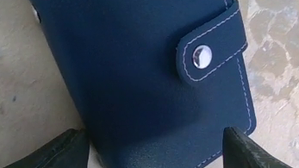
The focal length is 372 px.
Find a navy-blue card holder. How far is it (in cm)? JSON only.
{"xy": [138, 52], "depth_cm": 13.5}
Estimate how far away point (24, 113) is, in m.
0.139
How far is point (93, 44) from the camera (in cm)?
12.6
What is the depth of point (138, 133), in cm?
14.4
